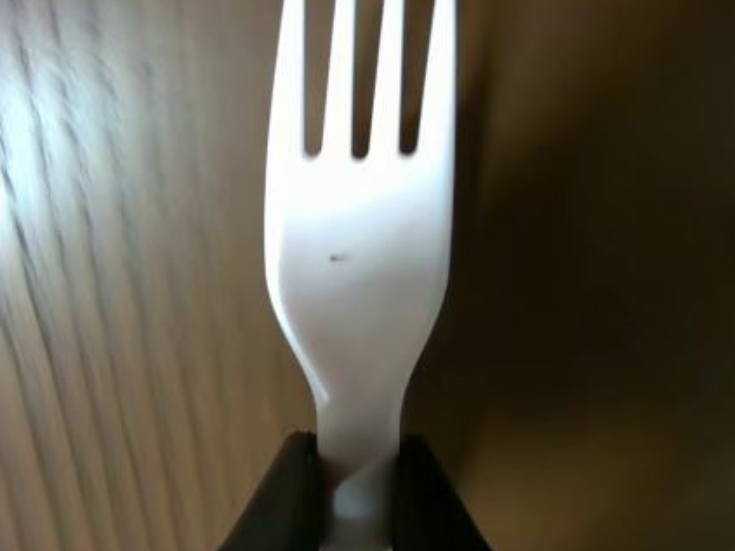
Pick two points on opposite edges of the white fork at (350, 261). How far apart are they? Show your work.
Physical size: about 3.1 cm
Edge pixels: (266, 259), (447, 265)
Size in the image = sqrt((447 - 266)^2 + (265 - 259)^2) = 181 px
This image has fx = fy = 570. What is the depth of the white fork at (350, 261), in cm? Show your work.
Depth = focal length * physical size / size in the image = 570 * 3.1 / 181 = 9.8 cm
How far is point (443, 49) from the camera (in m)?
0.090
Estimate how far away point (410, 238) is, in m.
0.096
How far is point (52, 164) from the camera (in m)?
0.094
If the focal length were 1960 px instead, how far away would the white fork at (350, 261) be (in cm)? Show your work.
Depth = focal length * physical size / size in the image = 1960 * 3.1 / 181 = 33.6 cm
